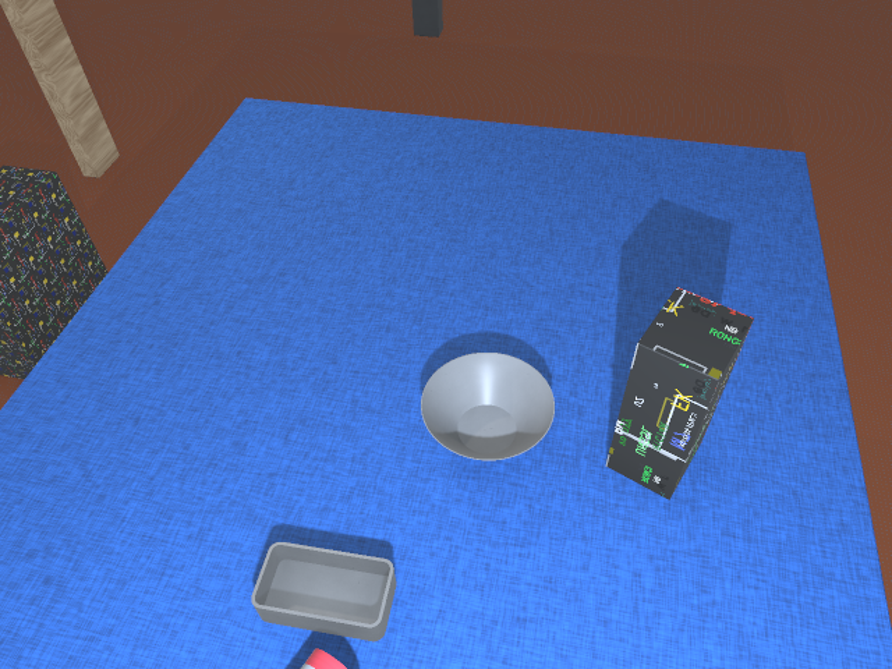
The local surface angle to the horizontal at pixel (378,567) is 88 deg.
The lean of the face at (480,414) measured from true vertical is 90 deg.
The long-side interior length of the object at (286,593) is 11.6 centimeters.
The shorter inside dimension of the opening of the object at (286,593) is 5.9 centimeters.
